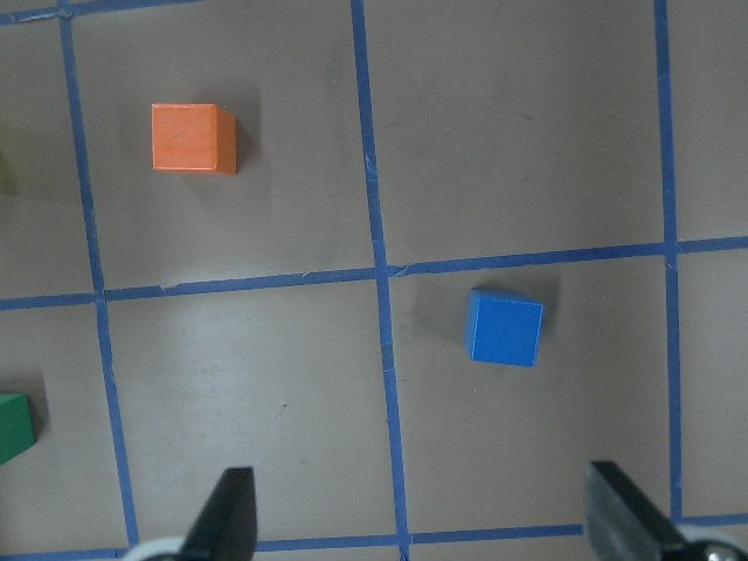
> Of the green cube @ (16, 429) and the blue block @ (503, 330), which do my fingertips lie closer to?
blue block
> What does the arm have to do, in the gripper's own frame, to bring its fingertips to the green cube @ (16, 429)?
32.3 cm left, 10.4 cm down and 29.5 cm forward
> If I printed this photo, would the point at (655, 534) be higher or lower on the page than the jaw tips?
lower
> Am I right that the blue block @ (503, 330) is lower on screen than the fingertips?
no
